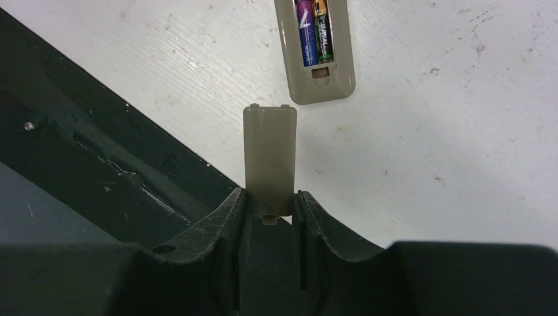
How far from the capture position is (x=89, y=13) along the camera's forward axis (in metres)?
0.227

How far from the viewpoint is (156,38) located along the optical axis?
0.748 ft

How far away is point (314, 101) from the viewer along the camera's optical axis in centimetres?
22.6

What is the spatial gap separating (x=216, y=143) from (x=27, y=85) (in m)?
0.176

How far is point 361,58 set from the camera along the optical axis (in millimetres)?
218

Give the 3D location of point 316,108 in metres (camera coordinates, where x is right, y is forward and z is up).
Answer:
(0.032, 0.234, 0.040)

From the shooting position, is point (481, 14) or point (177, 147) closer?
point (481, 14)

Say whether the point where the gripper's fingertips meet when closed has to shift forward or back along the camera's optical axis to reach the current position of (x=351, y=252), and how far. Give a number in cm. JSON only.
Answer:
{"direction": "back", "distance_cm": 8.1}

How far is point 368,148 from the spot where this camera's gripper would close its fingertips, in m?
0.124

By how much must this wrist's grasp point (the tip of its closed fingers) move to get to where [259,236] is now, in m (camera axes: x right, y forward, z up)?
(-0.014, 0.128, -0.058)

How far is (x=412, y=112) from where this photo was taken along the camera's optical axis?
8.95 inches

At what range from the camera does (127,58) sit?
235 millimetres

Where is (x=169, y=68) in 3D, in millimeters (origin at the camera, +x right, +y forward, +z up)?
(-89, 235, 73)

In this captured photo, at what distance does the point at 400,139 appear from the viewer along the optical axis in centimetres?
23.5

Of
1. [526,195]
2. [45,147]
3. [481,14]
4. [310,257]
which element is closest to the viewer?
[310,257]

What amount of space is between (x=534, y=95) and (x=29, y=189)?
1.501 ft

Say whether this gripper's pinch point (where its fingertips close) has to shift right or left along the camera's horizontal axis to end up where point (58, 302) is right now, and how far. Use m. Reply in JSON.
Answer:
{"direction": "left", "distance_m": 0.020}

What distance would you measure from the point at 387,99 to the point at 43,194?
1.116 feet

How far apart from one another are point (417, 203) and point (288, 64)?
0.165m

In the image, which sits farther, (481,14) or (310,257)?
(481,14)

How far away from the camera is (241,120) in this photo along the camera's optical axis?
24.3 cm

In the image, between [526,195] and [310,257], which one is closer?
[310,257]

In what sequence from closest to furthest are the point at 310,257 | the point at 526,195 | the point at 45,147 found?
the point at 310,257 < the point at 526,195 < the point at 45,147

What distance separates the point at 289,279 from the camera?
0.291 metres

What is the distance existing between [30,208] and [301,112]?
29.4cm

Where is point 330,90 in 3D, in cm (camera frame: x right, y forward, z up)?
(4.1, 21.7, 5.1)

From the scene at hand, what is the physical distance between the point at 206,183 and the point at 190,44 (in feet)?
0.395
